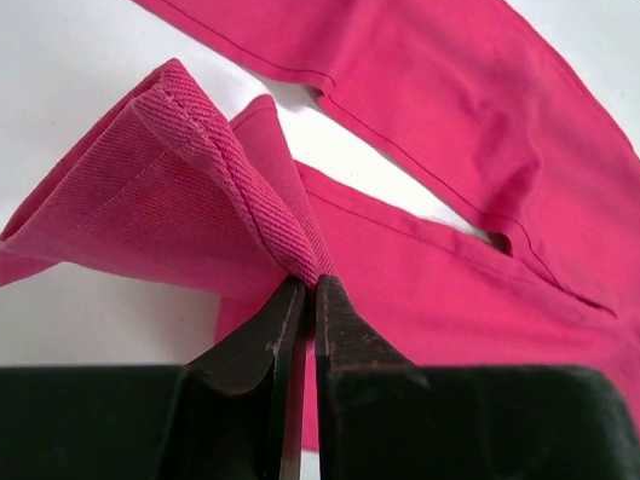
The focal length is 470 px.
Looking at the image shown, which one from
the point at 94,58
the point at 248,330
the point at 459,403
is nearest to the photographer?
the point at 459,403

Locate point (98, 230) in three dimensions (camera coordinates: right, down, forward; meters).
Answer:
(-0.073, -0.003, 0.158)

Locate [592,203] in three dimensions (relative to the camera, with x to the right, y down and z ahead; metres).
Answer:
(0.318, -0.043, 0.540)

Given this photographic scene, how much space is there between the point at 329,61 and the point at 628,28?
0.476 metres

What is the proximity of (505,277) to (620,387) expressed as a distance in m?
0.241

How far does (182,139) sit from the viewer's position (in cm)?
12.5

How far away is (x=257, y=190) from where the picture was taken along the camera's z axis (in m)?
0.131

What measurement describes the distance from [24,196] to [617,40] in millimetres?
674

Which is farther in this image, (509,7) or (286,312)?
(509,7)

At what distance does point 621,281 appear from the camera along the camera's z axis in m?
0.554

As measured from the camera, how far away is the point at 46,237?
16.2 centimetres

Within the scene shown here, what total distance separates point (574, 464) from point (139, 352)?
341 mm

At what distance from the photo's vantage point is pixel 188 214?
0.148m

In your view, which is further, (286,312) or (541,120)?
(541,120)

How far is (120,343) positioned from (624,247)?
56.3 cm

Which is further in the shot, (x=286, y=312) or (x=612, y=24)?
(x=612, y=24)

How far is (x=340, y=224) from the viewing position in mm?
397

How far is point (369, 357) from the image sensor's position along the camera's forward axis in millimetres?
82

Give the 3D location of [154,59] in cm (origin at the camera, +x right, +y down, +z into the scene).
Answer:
(-12.0, -13.0, 34.0)

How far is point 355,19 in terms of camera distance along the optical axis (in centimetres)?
37.6

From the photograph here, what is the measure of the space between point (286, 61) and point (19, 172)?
20.5 cm

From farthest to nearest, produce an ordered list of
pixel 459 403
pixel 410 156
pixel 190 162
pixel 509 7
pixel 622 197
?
pixel 622 197, pixel 509 7, pixel 410 156, pixel 190 162, pixel 459 403

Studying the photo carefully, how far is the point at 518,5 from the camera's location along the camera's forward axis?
50.7 cm
